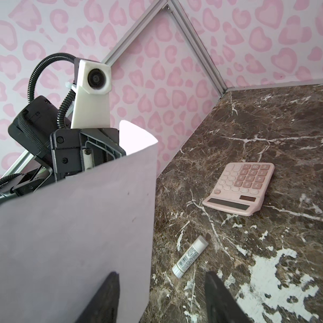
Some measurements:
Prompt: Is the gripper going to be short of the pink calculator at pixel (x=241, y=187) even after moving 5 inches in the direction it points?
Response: yep

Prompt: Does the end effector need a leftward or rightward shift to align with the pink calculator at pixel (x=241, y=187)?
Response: right

